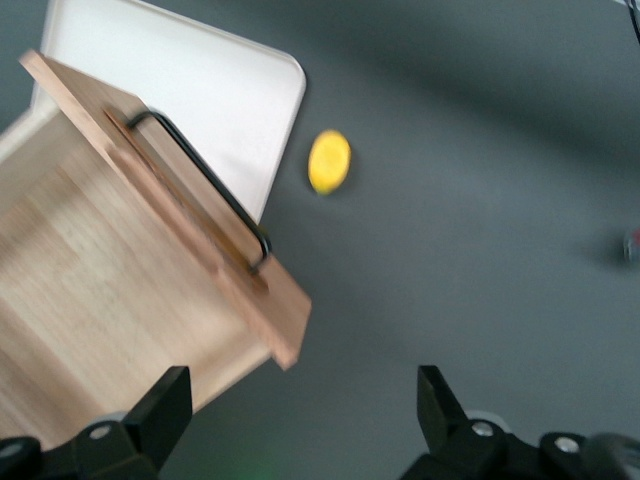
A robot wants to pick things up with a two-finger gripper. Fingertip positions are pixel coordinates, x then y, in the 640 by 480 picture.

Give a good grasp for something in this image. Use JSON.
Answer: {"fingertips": [[305, 162], [354, 165]]}

